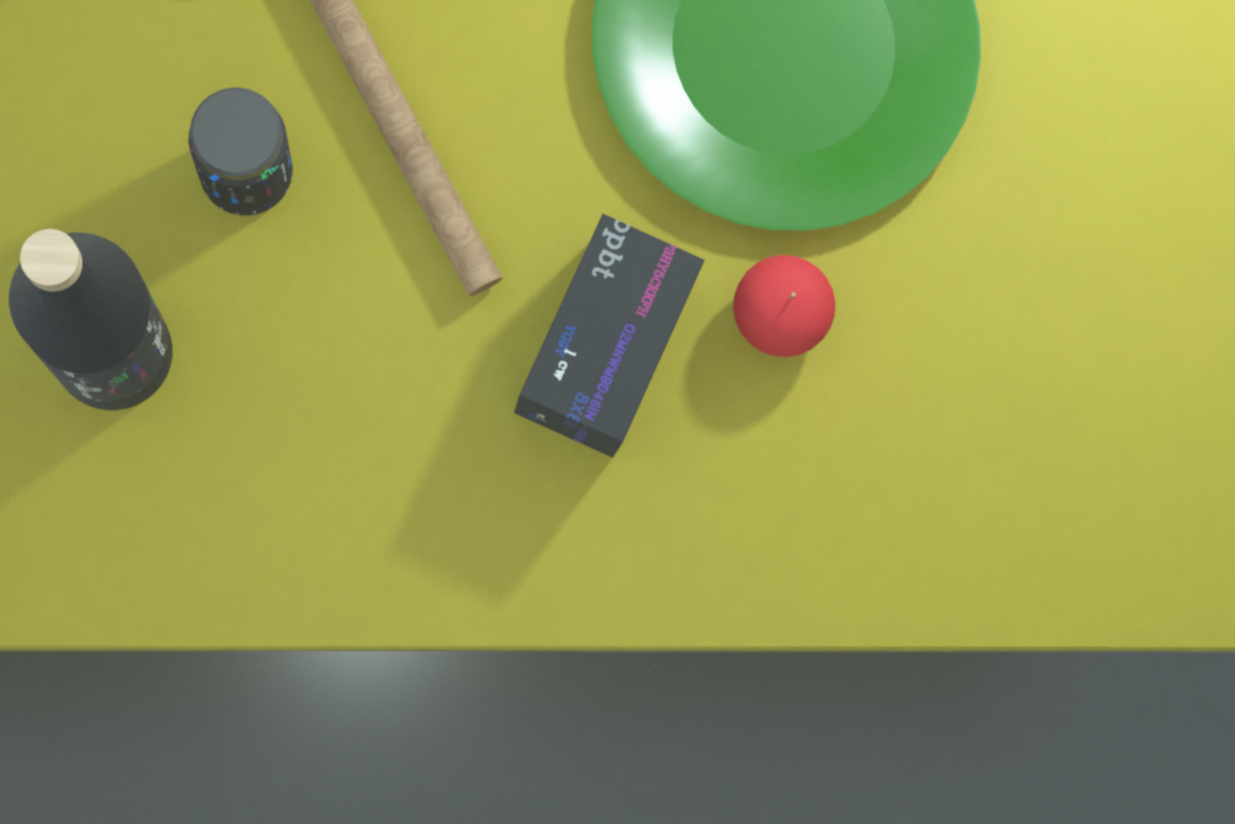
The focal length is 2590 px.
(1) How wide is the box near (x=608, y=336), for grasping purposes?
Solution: 0.07 meters.
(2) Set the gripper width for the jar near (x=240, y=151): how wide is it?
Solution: 0.06 meters.
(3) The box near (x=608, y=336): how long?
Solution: 0.14 meters.
